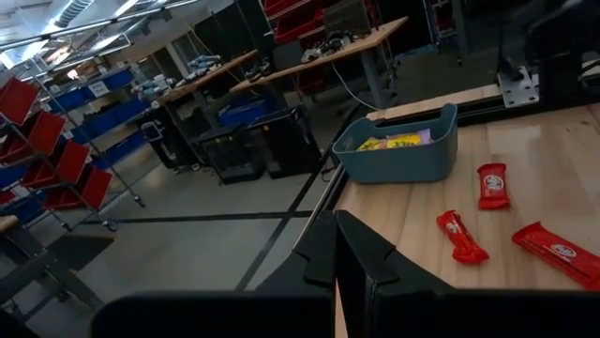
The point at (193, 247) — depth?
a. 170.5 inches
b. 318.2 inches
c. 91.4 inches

c

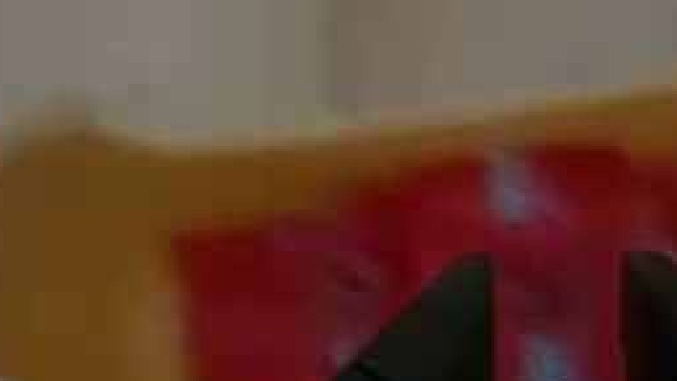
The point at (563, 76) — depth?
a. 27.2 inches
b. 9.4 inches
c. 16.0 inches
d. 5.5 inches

b

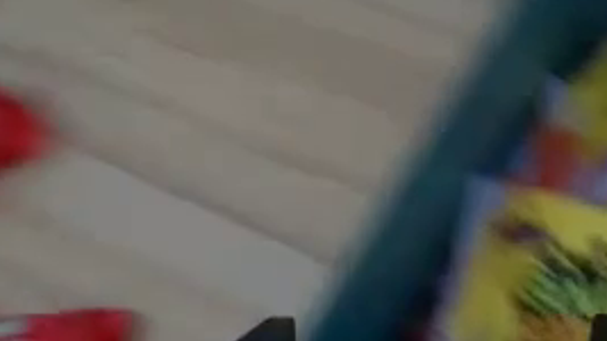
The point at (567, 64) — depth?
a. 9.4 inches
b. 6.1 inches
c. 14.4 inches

a

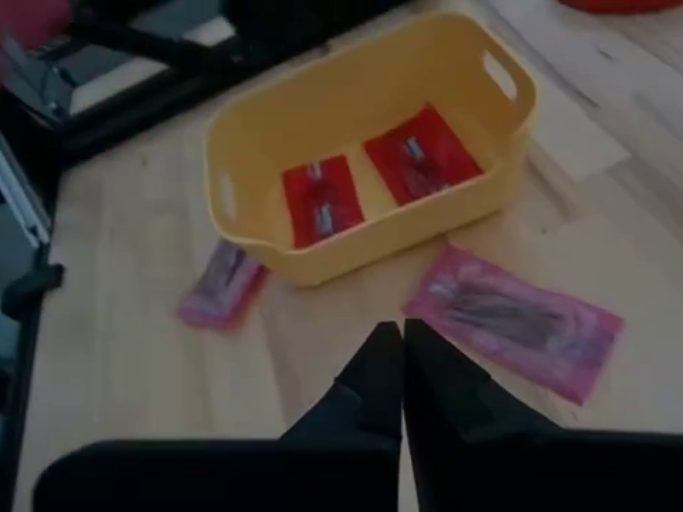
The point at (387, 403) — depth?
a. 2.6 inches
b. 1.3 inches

a

